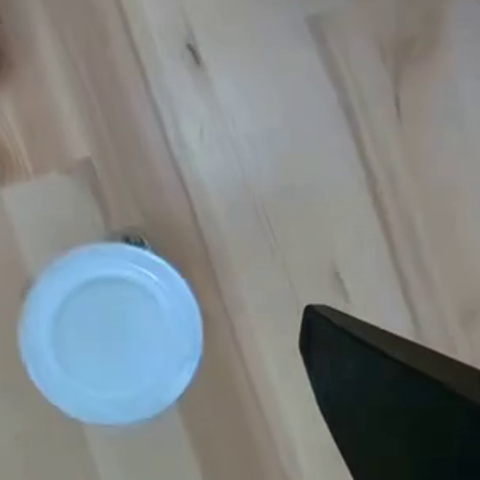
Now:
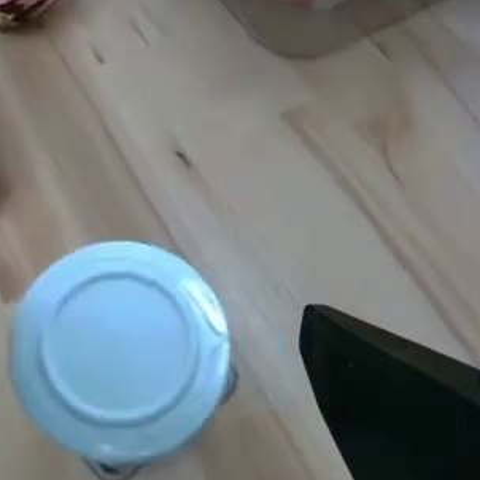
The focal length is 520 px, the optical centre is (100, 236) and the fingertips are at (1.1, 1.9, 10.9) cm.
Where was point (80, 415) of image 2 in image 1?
[77, 392]
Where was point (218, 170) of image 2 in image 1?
[227, 73]
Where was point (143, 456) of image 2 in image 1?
[128, 423]
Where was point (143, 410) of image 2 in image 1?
[130, 392]
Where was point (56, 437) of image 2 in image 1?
[57, 405]
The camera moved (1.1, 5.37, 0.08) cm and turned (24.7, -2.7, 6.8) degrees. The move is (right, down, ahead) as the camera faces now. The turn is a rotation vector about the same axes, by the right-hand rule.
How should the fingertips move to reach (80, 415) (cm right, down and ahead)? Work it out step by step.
Match in image 1: (77, 392)
Lens distortion: small
With the camera's turn undone = (77, 392) rotated by (-24.7, 2.7, -6.8) degrees = (139, 694)
Parallax in y = 694 - 415 = 279 px
Pixels from centre = 694 - 236 = 458 px
Depth = (focal length · move down - pixels from centre · move ahead) / parallax = (520 · 5.37 - 458 · 0.08) / 279 = (2792.4 - 36.64) / 279 = 2755.76 / 279 = 9.9 cm
Right of the camera = (x - centre x) · depth / focal length = (80 - 100) · 9.9 / 520 = -0.4 cm
Down from the camera = (y - centre y) · depth / focal length = (415 - 236) · 9.9 / 520 = 3.4 cm
From the fingertips = (right, down, depth) - fingertips = (-0.4, 3.4, 9.9) - (1.1, 1.9, 10.9) = (-1.5, 1.5, -1.0) cm
Between the fingers? maybe
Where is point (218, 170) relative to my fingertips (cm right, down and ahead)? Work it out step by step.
Match in image 1: (227, 73)
Lens distortion: small
With the camera's turn undone = (227, 73) rotated by (-24.7, 2.7, -6.8) degrees = (241, 287)
Parallax in y = 287 - 170 = 117 px
Pixels from centre = 287 - 236 = 51 px
Depth = (focal length · move down - pixels from centre · move ahead) / parallax = (520 · 5.37 - 51 · 0.08) / 117 = (2792.4 - 4.08) / 117 = 2788.32 / 117 = 23.8 cm
Right of the camera = (x - centre x) · depth / focal length = (218 - 100) · 23.8 / 520 = 5.4 cm
Down from the camera = (y - centre y) · depth / focal length = (170 - 236) · 23.8 / 520 = -3.0 cm
From the fingertips = (right, down, depth) - fingertips = (5.4, -3.0, 23.8) - (1.1, 1.9, 10.9) = (4.3, -4.9, 12.9) cm
Between the fingers? no
